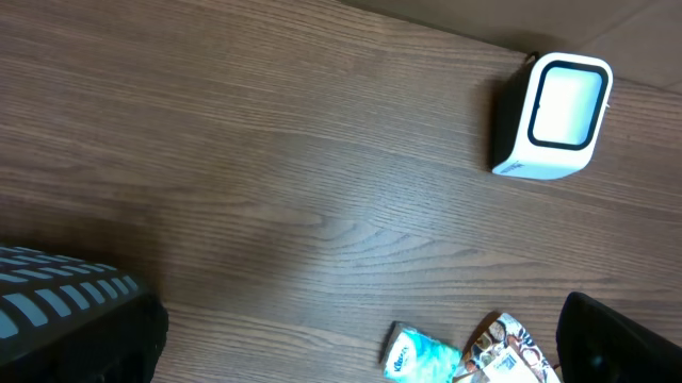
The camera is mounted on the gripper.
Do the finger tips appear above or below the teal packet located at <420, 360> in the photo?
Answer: above
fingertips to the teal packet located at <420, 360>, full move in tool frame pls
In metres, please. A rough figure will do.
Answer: right by 0.08, down by 0.24 and forward by 0.17
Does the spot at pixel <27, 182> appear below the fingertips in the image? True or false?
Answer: false
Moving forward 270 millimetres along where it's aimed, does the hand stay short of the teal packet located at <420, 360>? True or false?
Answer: false
